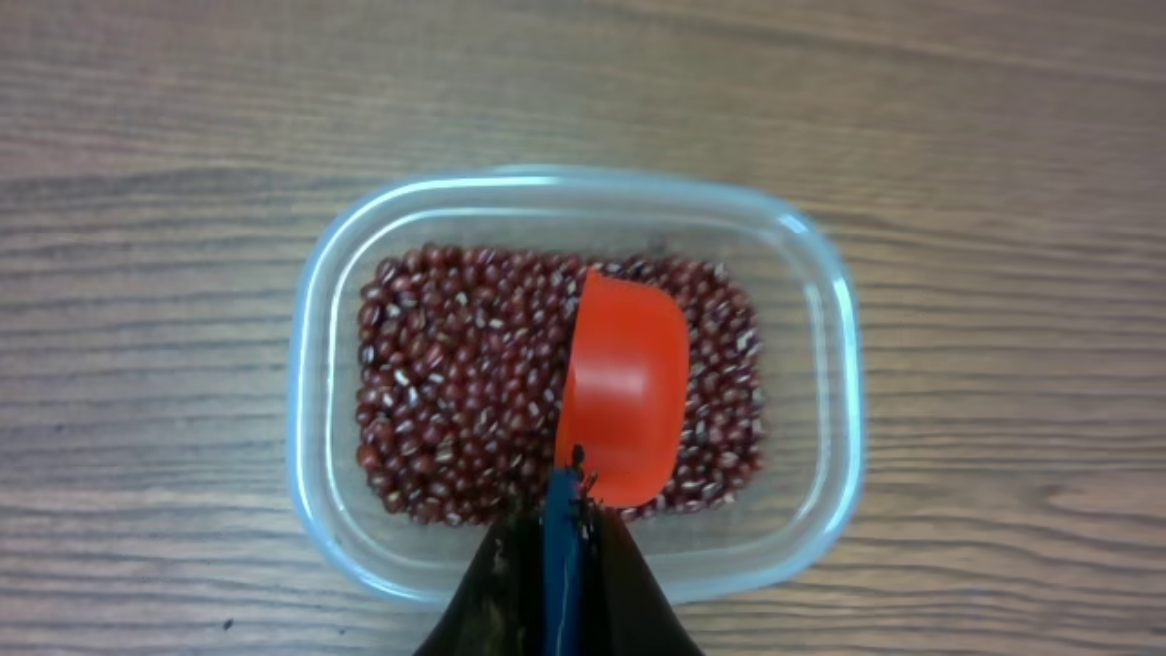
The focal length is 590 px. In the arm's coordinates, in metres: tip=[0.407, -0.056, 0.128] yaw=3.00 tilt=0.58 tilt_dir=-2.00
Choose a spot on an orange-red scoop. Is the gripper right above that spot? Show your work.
Orange-red scoop: at (622, 405)
Spot straight below the gripper: (577, 542)
Offset right in the picture ≈ 0.019 m
Offset up in the picture ≈ 0.021 m
Picture right, in the arm's axes = (cos(yaw), sin(yaw)) = (cos(3.00), sin(3.00)) = (-0.990, 0.141)
Picture up, in the arm's axes = (-sin(yaw), cos(yaw)) = (-0.141, -0.990)
Move = offset right * picture right + offset up * picture up = 0.019 * (-0.990, 0.141) + 0.021 * (-0.141, -0.990) = (-0.022, -0.018) m
Target = tip + move = (0.407, -0.056) + (-0.022, -0.018) = (0.385, -0.074) m
Length of the move = sqrt((-0.022)^2 + (-0.018)^2) = 0.028 m
Lined up (within 0.02 m)? 0.028 >= 0.02, so no
